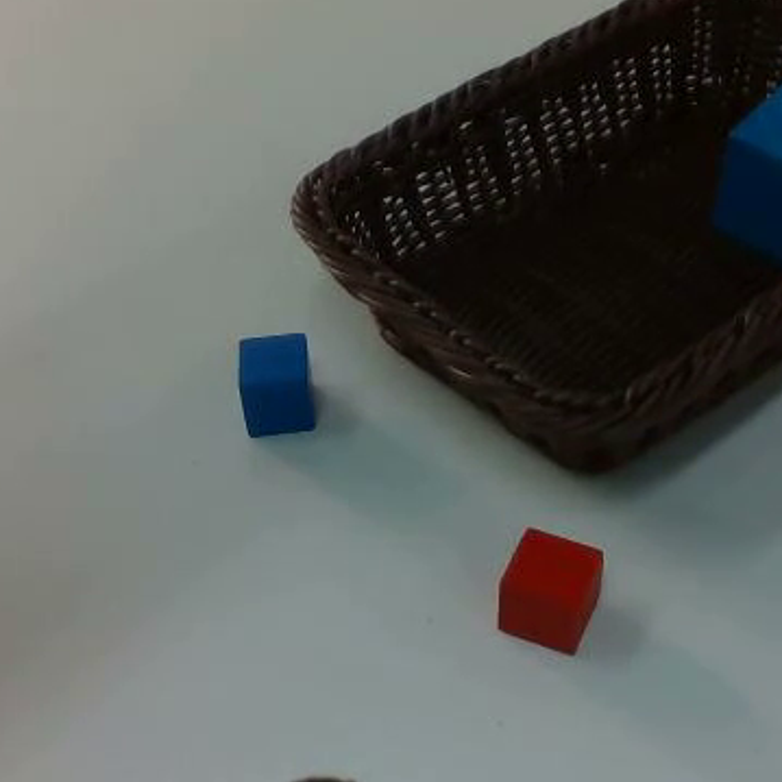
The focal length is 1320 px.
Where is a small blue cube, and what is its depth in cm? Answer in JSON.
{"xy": [275, 384], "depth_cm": 52.8}
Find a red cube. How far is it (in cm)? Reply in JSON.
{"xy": [552, 589], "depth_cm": 45.5}
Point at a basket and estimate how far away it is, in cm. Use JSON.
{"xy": [443, 321], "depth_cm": 49.6}
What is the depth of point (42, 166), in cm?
68.1
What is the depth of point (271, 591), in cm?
49.5
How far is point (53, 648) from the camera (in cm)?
48.1
